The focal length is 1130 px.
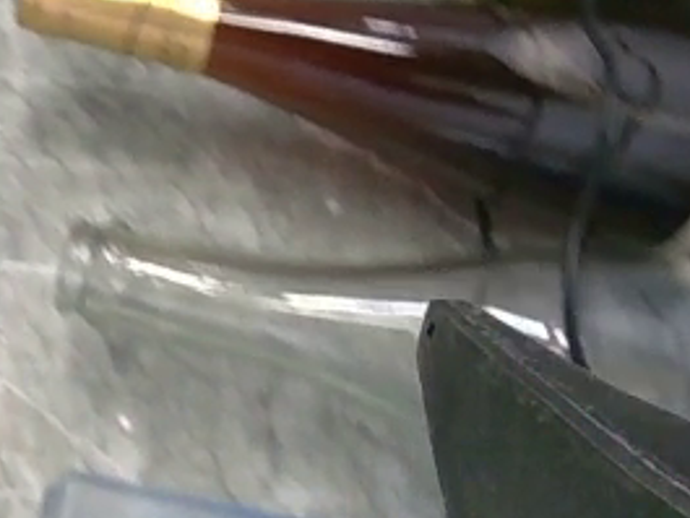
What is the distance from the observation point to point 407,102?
0.359 metres

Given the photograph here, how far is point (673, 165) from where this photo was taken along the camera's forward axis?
0.360 m

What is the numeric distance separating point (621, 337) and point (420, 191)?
0.106 meters

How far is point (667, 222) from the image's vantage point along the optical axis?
0.368 m

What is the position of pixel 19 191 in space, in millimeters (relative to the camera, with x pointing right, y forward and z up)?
(-113, 379, 23)

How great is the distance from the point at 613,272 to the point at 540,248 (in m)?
0.039

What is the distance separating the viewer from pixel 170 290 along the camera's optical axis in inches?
12.89

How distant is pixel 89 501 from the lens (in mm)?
278

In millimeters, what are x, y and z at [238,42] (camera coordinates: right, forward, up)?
(-34, 354, 68)

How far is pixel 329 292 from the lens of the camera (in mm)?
353

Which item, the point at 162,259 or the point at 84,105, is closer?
the point at 162,259

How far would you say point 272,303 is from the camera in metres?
0.341

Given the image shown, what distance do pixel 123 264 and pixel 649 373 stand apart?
0.148 m

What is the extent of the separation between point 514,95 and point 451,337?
0.229 metres

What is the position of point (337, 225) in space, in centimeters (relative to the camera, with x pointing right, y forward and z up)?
(-0.4, 40.5, 1.2)

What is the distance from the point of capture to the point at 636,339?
1.095 ft

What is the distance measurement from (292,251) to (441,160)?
0.064 m

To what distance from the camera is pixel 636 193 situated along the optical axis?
0.363m

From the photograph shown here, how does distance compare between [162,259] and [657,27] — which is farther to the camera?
[657,27]

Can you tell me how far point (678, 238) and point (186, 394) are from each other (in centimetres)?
16.0
